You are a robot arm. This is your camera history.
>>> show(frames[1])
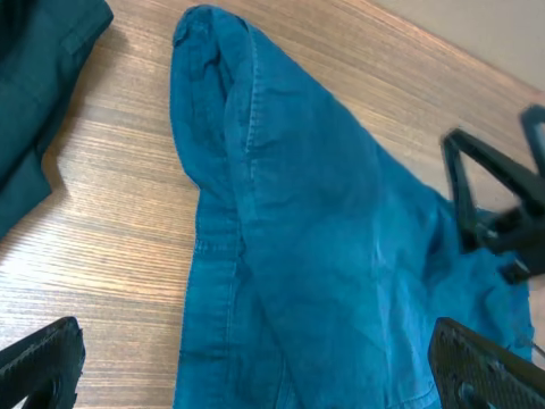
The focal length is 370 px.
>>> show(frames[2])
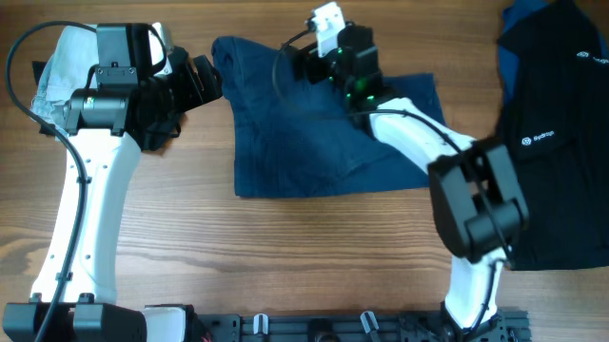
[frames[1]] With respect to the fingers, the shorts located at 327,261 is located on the right.
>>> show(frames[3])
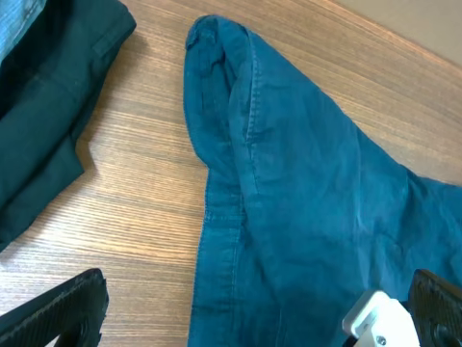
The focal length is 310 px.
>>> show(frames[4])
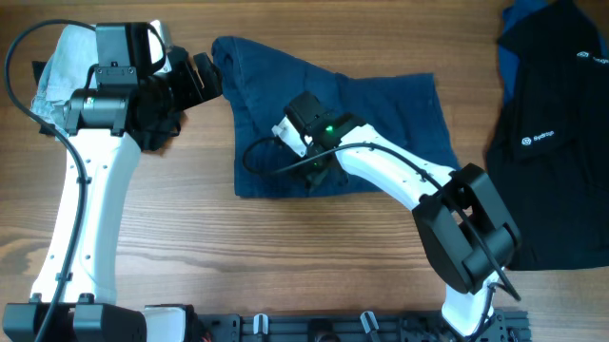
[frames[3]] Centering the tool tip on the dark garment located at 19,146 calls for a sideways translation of 18.8 cm to the left.
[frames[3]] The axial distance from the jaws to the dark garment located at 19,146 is 15.5 cm.
